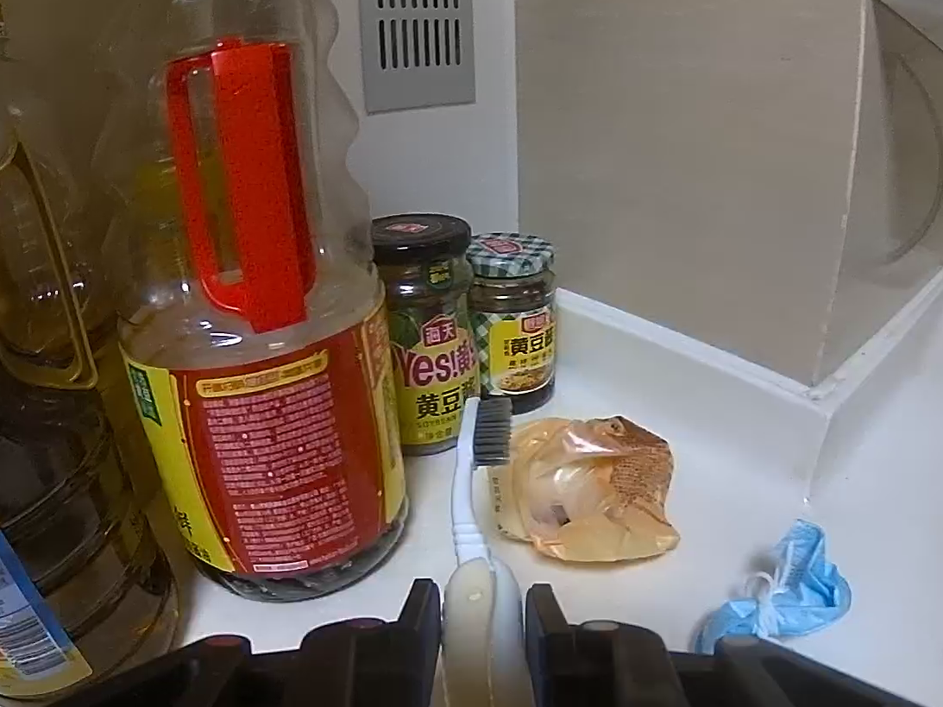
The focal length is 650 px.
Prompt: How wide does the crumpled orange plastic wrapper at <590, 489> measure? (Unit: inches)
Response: 3.1 inches

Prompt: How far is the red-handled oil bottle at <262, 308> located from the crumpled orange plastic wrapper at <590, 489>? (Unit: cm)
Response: 15.6 centimeters

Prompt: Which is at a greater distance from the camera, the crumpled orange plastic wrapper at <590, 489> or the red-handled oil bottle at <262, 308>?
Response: The crumpled orange plastic wrapper

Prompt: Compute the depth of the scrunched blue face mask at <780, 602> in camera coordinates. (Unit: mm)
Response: 228 millimeters

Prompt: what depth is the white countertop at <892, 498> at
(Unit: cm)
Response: 32.2 centimeters

